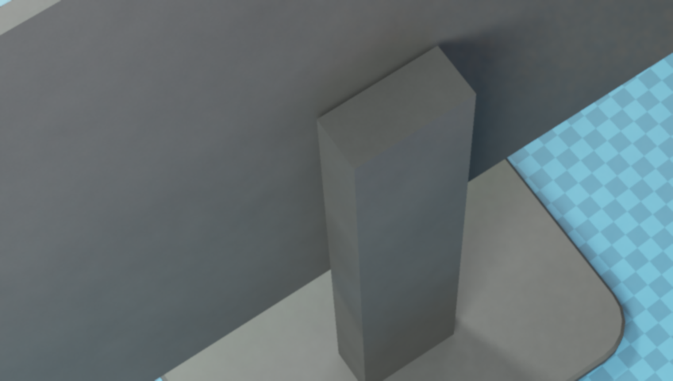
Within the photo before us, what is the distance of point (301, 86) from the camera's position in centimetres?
61.7

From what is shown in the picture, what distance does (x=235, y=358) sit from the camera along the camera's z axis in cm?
88.9

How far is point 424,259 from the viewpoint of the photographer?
76.6 centimetres

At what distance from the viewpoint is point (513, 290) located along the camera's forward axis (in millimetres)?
900

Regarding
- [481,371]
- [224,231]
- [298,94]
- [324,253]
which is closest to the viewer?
[298,94]

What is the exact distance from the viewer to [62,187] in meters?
0.571

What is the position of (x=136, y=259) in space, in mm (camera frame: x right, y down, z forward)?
(-76, 26, 651)

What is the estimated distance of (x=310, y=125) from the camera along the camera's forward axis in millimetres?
648

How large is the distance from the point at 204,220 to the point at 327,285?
25.2 centimetres

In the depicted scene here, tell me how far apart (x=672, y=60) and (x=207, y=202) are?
0.402m

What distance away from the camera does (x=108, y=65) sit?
1.724 feet

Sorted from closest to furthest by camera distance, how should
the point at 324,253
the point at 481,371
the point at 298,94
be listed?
the point at 298,94 → the point at 324,253 → the point at 481,371

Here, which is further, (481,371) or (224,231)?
(481,371)

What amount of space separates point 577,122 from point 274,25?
0.412m

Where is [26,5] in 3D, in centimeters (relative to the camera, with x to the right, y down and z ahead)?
(-8.6, -5.1, 48.0)

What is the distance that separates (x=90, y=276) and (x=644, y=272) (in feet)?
1.224

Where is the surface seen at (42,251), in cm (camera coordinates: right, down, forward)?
(-10.2, 2.1, 59.9)

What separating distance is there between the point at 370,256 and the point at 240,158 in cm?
10.7

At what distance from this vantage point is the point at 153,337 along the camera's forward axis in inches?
28.54

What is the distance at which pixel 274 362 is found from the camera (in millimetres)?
888

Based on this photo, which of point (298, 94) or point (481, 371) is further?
point (481, 371)

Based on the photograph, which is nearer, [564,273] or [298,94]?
[298,94]

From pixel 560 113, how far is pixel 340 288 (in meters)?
0.131
